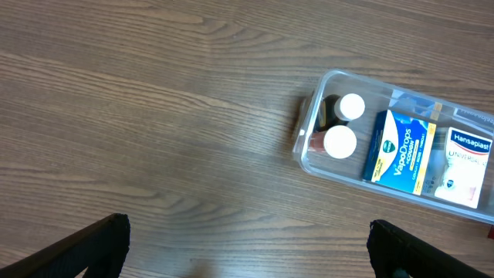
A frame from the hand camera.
10 cm forward along the gripper axis — would that still leave it short of the bottle at [342, 109]? yes
Q: lateral offset of the bottle at [342, 109] from the end effector's fingertips. No need to be exact. 11 cm to the right
